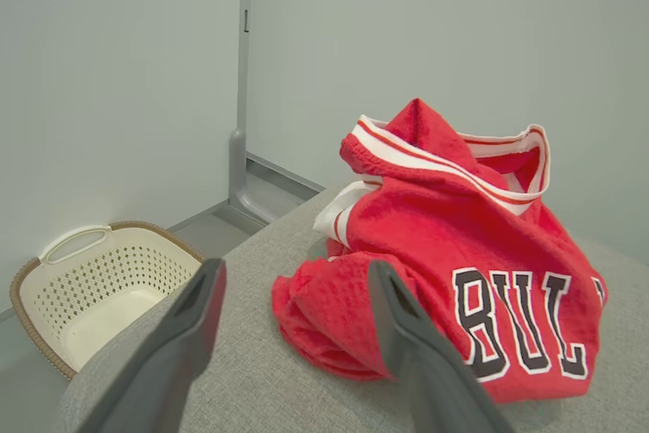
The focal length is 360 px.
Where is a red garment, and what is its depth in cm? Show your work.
Location: (443, 213)
Endpoints: (314, 228), (597, 273)
Size in pixels = sqrt((597 - 314)**2 + (273 - 228)**2) = 287 px
True size ~ 17.5 cm
Depth = focal length * true size / size in pixels = 360 * 17.5 / 287 = 22.0 cm
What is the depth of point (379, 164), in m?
0.22
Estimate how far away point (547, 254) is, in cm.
19.7
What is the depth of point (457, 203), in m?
0.20
